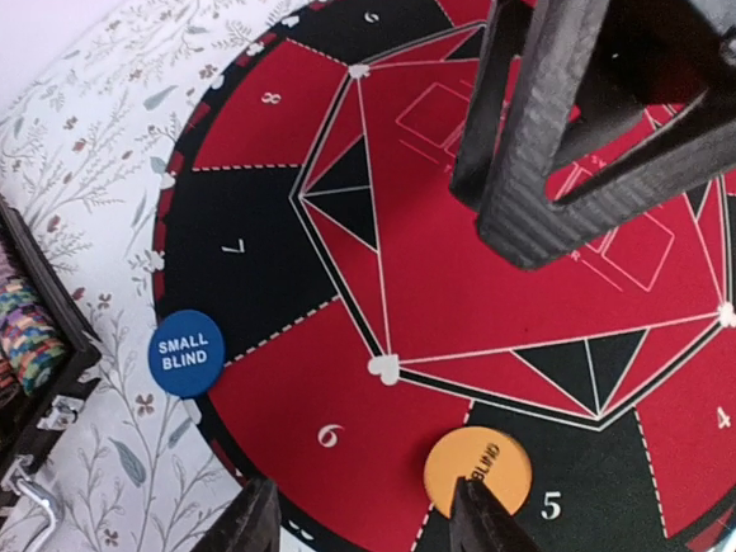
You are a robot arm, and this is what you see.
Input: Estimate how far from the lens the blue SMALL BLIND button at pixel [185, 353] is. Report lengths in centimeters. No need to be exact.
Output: 22 cm
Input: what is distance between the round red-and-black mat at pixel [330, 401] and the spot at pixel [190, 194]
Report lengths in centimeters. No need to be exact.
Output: 16 cm
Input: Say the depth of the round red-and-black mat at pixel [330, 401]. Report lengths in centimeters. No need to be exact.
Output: 21 cm
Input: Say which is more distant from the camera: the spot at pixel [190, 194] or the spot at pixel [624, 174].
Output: the spot at pixel [190, 194]
